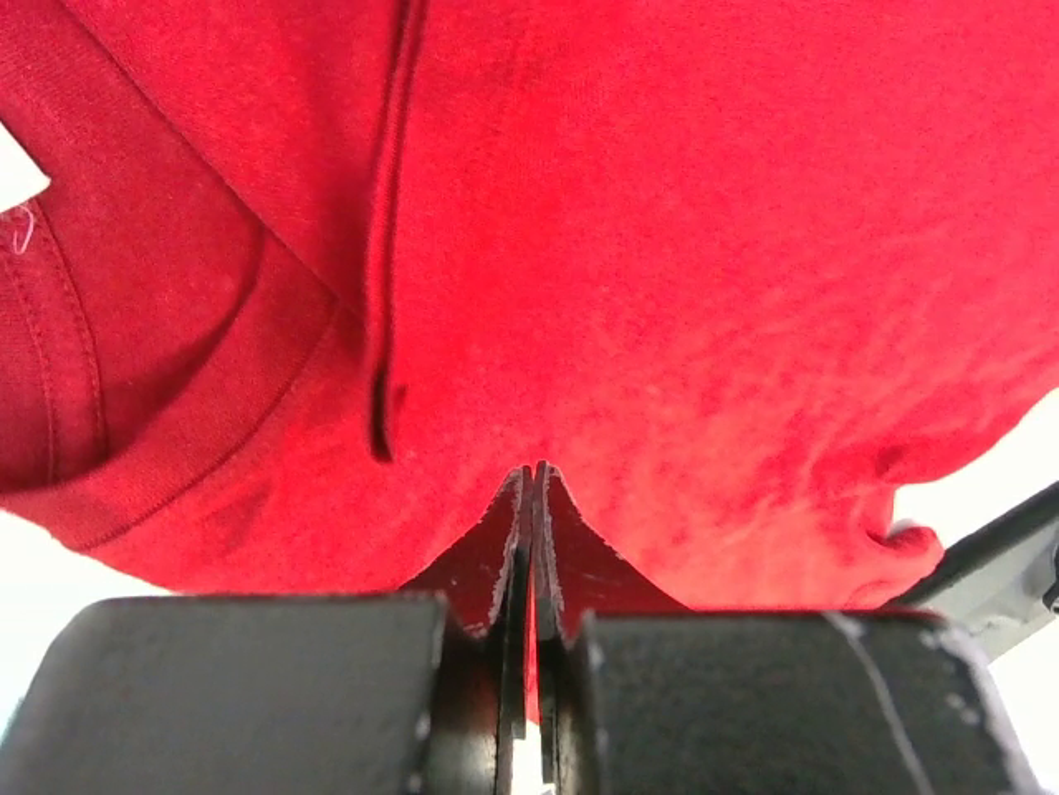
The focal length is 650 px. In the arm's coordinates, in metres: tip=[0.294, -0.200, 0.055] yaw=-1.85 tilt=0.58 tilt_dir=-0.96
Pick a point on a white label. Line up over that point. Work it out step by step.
White label: at (30, 181)
Where the gripper would land: (475, 406)
Error right in the image ~ -0.087 m
Error up in the image ~ 0.068 m
Image right, in the arm's axes = (cos(yaw), sin(yaw)) = (cos(-1.85), sin(-1.85)) = (-0.276, -0.961)
Image up, in the arm's axes = (-sin(yaw), cos(yaw)) = (0.961, -0.276)
Move = error right * image right + error up * image up = -0.087 * (-0.276, -0.961) + 0.068 * (0.961, -0.276) = (0.089, 0.065) m
New position = tip + move = (0.294, -0.200) + (0.089, 0.065) = (0.383, -0.135) m
Length of the move = sqrt(0.089**2 + 0.065**2) = 0.110 m
Lined up before the move (within 0.02 m)? 0.110 >= 0.02, so no
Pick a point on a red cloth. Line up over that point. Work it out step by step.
Red cloth: at (715, 257)
Where the gripper would land: (475, 406)
Error right in the image ~ 0.076 m
Error up in the image ~ 0.035 m
Image right, in the arm's axes = (cos(yaw), sin(yaw)) = (cos(-1.85), sin(-1.85)) = (-0.276, -0.961)
Image up, in the arm's axes = (-sin(yaw), cos(yaw)) = (0.961, -0.276)
Move = error right * image right + error up * image up = 0.076 * (-0.276, -0.961) + 0.035 * (0.961, -0.276) = (0.013, -0.083) m
New position = tip + move = (0.294, -0.200) + (0.013, -0.083) = (0.307, -0.283) m
Length of the move = sqrt(0.013**2 + (-0.083)**2) = 0.084 m
Lined up before the move (within 0.02 m)? 0.084 >= 0.02, so no
